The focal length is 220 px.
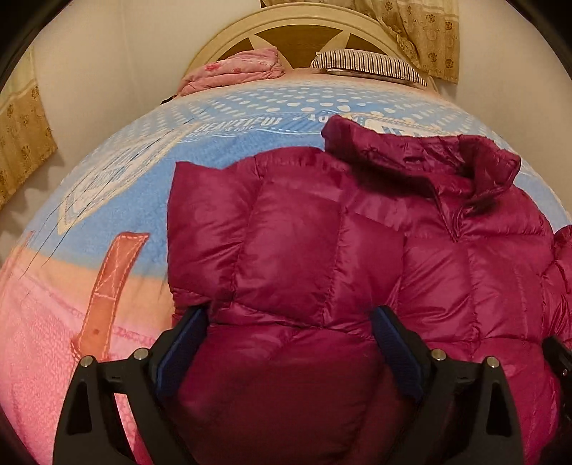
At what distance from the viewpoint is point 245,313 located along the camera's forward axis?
101mm

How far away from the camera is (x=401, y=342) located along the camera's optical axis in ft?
0.242

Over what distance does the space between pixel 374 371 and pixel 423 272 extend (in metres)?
0.063

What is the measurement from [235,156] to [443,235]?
245 millimetres

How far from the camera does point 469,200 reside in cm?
14.8

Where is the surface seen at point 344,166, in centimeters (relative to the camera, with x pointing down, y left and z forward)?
(-6.4, -4.5, 16.5)

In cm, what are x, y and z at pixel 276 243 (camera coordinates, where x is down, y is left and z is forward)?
(-0.2, 0.6, 10.5)

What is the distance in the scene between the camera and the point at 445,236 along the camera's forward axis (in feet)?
0.442

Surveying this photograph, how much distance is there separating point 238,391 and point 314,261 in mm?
72

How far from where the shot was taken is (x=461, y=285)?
0.101 metres

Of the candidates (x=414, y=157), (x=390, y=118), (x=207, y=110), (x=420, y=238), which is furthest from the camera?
(x=207, y=110)

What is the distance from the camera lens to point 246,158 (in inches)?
7.05

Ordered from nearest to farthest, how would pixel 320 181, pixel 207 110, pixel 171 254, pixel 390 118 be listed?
pixel 171 254
pixel 320 181
pixel 390 118
pixel 207 110

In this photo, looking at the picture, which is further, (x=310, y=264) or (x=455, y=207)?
(x=455, y=207)

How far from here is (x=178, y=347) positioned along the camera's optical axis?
2.91 inches

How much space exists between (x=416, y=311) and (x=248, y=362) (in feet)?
0.299

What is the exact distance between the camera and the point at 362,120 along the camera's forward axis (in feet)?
1.128

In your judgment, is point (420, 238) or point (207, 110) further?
point (207, 110)

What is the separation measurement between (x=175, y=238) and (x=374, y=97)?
2.147 ft

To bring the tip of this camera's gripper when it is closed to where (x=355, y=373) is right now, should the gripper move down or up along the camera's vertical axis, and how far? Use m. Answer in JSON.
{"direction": "down", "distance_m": 0.024}

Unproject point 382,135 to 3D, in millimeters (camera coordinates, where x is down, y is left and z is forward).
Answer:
(-139, -118, 233)

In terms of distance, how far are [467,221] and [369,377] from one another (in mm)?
158

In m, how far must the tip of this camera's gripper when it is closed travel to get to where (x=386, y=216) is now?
0.089

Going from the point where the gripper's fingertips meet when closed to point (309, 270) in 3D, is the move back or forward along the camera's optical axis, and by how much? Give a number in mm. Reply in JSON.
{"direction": "back", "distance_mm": 26}

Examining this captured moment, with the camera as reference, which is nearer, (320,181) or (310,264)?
(310,264)

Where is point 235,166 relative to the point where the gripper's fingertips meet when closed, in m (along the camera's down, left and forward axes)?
(-0.102, 0.044, 0.044)

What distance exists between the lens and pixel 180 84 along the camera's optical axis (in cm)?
90.0
